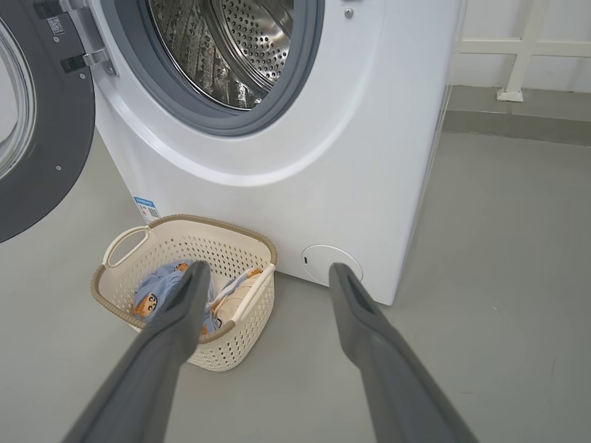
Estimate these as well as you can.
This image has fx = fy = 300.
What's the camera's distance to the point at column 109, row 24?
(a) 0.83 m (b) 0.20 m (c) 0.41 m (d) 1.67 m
(c)

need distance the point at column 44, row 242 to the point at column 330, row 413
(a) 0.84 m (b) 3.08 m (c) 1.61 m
(a)

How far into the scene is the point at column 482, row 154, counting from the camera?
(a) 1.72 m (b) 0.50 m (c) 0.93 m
(c)

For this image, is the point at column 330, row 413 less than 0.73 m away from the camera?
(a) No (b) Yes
(b)

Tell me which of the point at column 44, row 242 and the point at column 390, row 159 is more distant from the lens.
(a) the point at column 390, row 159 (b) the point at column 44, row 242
(b)

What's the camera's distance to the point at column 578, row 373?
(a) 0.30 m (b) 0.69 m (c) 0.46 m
(c)

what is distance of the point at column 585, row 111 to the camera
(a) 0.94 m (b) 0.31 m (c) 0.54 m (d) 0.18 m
(a)

